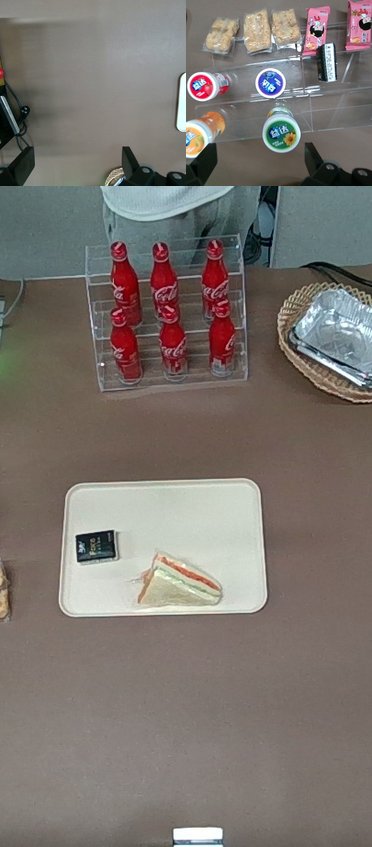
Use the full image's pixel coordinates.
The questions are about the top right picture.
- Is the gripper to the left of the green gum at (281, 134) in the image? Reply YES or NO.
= YES
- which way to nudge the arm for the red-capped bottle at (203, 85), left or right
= left
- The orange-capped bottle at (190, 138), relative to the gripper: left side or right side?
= left
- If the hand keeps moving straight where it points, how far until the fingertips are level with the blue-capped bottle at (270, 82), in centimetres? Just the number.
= 12.3
